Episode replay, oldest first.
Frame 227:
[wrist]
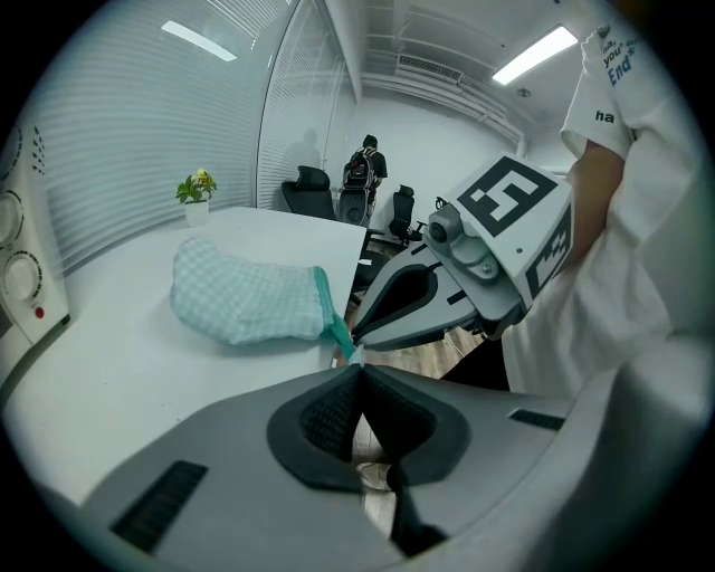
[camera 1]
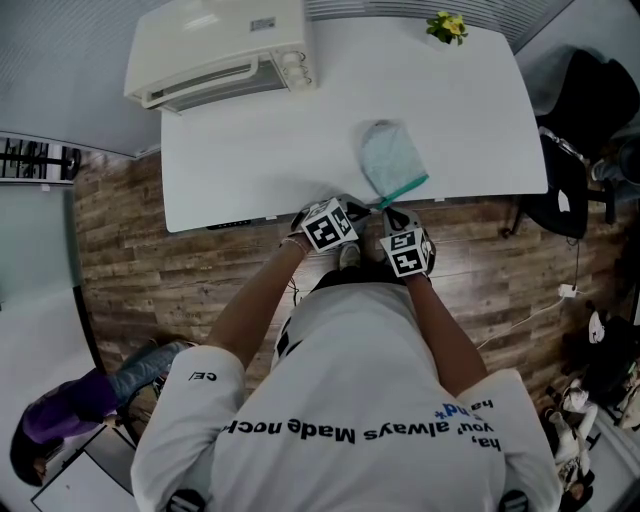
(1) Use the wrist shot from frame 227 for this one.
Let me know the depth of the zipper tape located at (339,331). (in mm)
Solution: 154 mm
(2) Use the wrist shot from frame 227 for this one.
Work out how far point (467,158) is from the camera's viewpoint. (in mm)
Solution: 2284 mm
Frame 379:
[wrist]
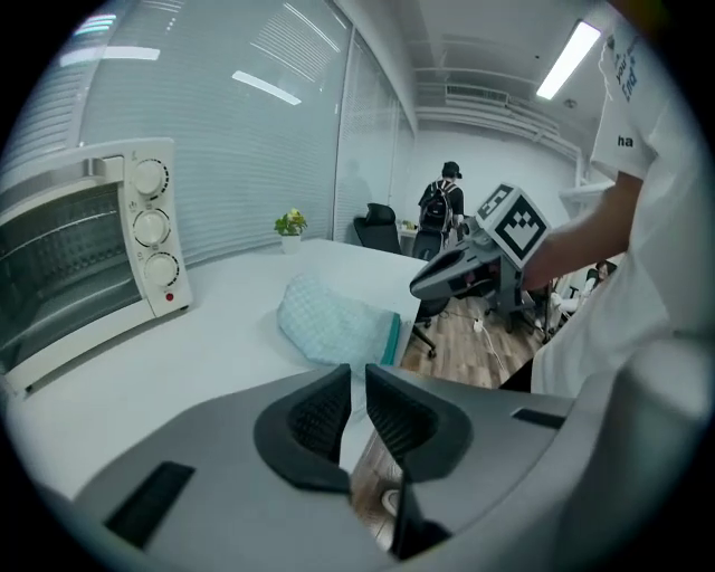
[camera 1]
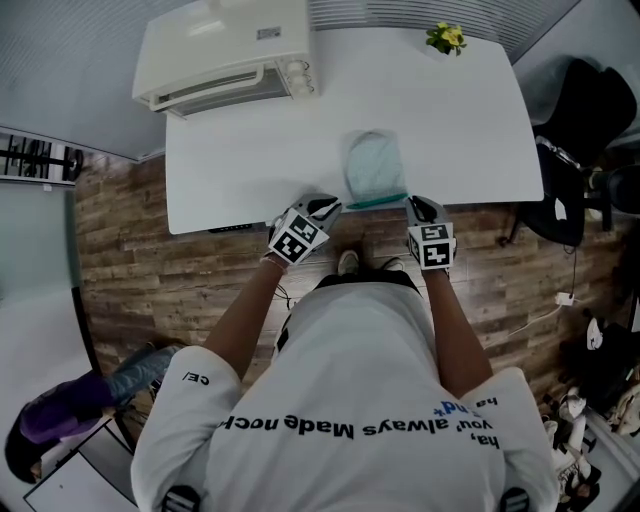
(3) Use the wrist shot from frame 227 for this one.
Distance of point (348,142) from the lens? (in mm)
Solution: 2158 mm
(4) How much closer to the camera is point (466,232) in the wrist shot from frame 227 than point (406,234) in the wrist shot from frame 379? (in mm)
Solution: 2287 mm
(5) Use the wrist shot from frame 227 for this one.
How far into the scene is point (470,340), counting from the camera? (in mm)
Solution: 1377 mm
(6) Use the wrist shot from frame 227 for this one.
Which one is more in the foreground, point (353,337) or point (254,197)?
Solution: point (353,337)
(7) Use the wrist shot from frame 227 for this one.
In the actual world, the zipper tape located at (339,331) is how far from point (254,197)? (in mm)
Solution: 920 mm
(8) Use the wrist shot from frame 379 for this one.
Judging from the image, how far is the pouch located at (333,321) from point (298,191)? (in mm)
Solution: 702 mm
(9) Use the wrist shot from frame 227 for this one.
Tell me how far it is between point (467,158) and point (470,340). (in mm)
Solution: 3098 mm
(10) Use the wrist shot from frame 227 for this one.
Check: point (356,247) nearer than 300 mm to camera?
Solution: no
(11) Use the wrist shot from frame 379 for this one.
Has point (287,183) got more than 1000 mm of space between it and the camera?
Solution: no
